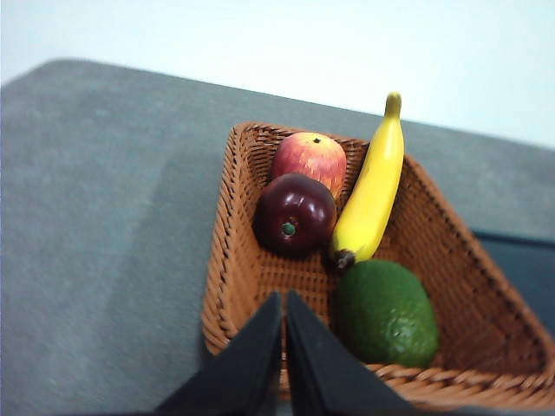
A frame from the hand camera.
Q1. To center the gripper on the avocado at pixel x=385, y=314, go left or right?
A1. right

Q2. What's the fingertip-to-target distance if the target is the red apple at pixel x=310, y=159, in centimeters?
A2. about 23.1 centimeters

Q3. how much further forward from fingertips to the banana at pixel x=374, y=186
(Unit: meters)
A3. about 0.234 meters

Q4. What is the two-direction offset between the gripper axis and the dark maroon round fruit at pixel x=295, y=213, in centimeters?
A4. right by 0.7 centimeters, then down by 3.4 centimeters

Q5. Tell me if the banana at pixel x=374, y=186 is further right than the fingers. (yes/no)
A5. yes

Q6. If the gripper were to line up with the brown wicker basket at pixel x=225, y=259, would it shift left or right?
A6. left

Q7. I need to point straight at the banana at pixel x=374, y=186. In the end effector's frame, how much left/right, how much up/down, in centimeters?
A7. right by 8.0 centimeters, then down by 3.5 centimeters

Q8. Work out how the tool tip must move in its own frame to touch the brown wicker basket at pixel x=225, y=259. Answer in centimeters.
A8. left by 3.4 centimeters, then down by 3.5 centimeters, then forward by 9.5 centimeters

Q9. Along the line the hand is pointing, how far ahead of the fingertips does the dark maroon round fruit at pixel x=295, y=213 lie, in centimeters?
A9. about 16.6 centimeters

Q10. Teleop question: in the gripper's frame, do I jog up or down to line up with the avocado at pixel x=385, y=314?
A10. down

